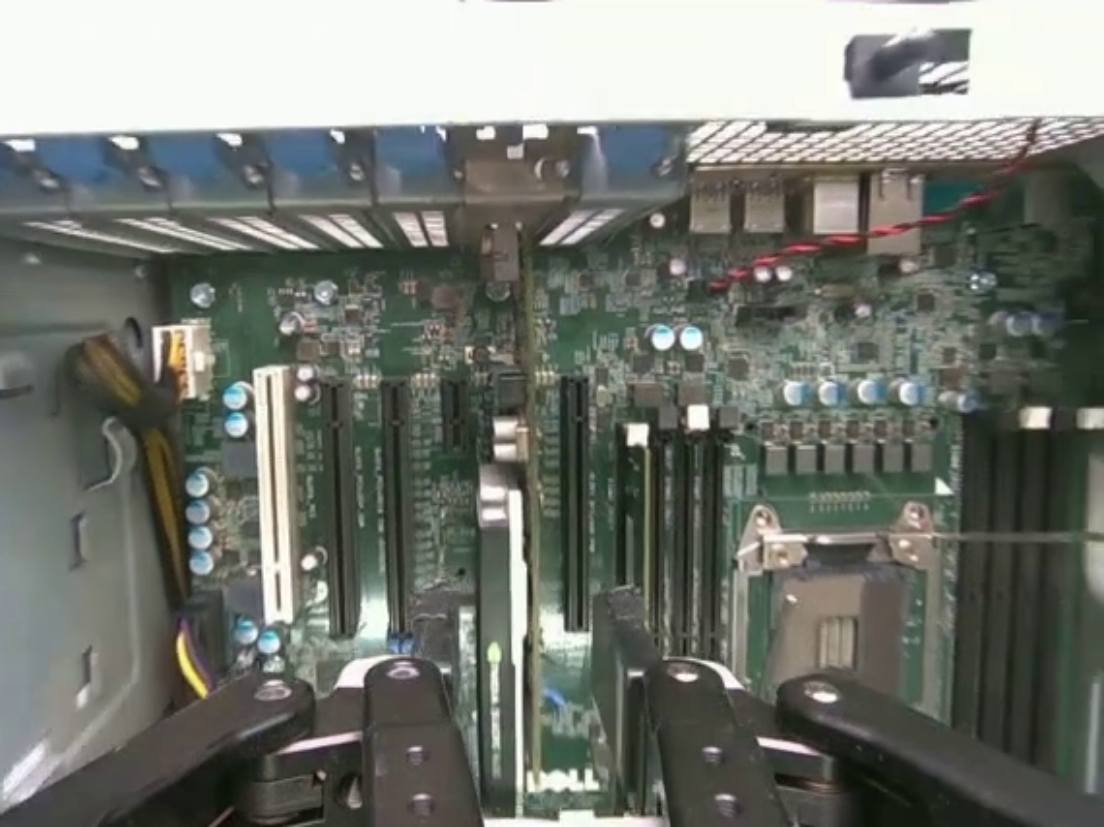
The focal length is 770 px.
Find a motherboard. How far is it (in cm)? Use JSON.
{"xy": [438, 452], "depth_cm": 26.6}
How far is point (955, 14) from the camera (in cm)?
11.2
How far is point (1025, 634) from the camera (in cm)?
27.6
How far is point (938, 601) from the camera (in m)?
0.275
